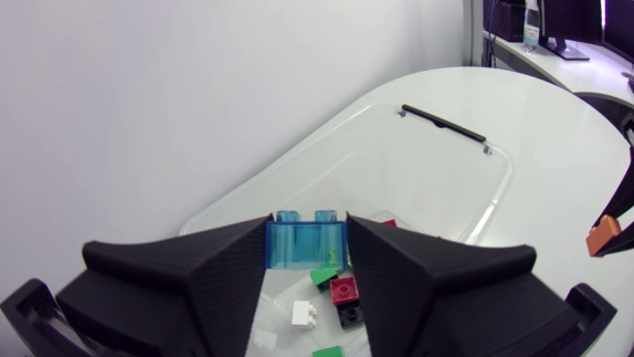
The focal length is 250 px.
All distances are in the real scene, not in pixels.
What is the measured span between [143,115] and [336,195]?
0.326 m

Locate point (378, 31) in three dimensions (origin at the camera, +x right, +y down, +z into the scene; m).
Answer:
(0.181, -0.418, 0.616)

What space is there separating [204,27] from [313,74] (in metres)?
0.271

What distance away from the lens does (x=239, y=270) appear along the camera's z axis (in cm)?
6.7

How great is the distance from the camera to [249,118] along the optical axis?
1.549ft

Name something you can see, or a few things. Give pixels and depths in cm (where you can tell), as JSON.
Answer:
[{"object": "translucent blue brick", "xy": [305, 240], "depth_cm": 9.9}, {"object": "clear container", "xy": [451, 164]}]

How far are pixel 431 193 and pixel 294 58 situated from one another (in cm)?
38.3

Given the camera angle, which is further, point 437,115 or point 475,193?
point 437,115

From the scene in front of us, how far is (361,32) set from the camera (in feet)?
1.893

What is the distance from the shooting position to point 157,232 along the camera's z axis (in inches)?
16.44

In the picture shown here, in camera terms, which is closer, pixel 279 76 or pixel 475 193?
pixel 475 193

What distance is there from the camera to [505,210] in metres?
0.325

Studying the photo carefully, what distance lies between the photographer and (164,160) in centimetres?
38.1

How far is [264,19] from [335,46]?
0.204m

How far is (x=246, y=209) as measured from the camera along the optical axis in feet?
0.790

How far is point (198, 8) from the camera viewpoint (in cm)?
30.6

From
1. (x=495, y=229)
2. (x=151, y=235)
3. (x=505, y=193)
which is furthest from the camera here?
(x=151, y=235)

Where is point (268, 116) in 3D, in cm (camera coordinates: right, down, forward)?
(-10.0, -12.8, 50.1)
